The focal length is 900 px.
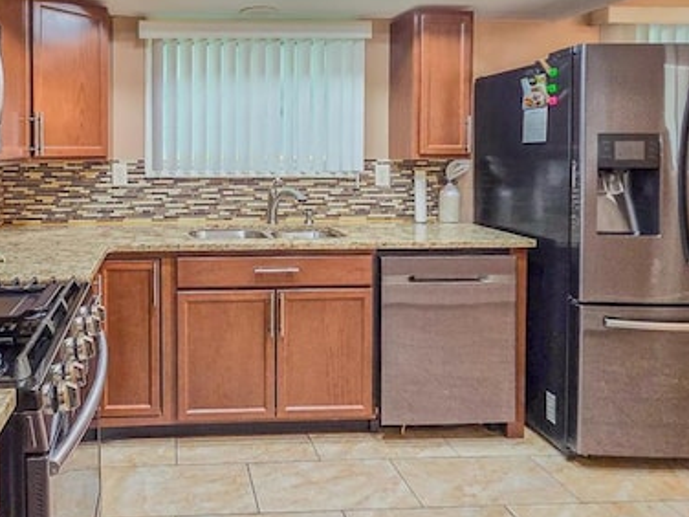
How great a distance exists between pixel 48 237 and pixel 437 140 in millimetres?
1806

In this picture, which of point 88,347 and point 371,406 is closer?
point 88,347

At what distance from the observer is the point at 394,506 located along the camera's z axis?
3.10 meters

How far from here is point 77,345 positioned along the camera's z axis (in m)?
1.94

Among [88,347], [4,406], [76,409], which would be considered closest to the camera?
[4,406]

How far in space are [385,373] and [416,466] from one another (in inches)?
17.9

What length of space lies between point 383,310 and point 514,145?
0.94 metres

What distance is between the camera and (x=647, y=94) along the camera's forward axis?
3500 mm

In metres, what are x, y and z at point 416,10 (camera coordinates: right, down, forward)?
(0.32, -1.13, 4.17)

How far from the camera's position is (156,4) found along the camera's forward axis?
3926 millimetres

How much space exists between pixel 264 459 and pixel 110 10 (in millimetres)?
2128

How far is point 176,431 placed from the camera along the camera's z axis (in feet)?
12.6

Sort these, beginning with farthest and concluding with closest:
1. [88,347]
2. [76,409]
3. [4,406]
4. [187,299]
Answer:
[187,299] > [88,347] > [76,409] > [4,406]

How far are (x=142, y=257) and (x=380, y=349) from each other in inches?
42.3

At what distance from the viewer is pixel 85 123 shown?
3.88 metres

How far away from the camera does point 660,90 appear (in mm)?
3505

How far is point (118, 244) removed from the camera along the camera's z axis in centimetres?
355

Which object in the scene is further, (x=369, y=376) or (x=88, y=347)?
(x=369, y=376)

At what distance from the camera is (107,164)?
4.27 m

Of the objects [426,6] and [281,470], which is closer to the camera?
[281,470]

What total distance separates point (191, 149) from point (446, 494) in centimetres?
206

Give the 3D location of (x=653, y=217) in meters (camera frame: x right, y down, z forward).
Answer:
(1.15, -0.15, 3.52)

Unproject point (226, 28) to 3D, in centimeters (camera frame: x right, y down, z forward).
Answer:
(-56, -109, 426)
